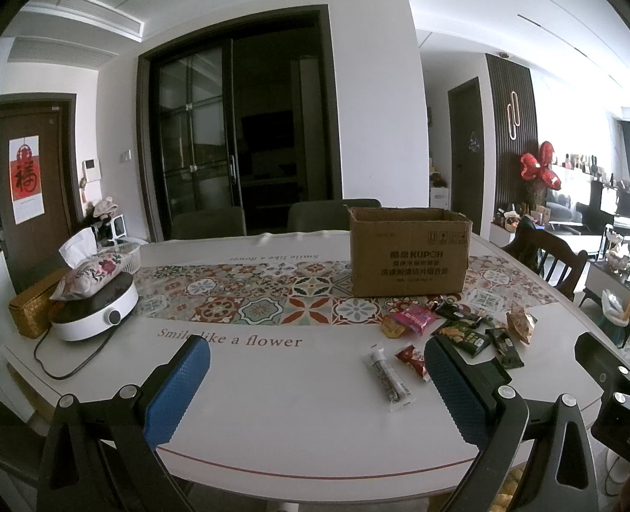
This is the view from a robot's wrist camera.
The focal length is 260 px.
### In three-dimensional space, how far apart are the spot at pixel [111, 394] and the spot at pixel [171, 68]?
2.27 metres

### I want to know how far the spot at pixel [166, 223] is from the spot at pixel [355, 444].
2.18 metres

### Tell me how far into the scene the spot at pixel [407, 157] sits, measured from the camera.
1.54 metres

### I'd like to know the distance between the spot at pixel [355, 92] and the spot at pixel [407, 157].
0.54 metres

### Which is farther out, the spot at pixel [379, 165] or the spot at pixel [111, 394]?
the spot at pixel [379, 165]

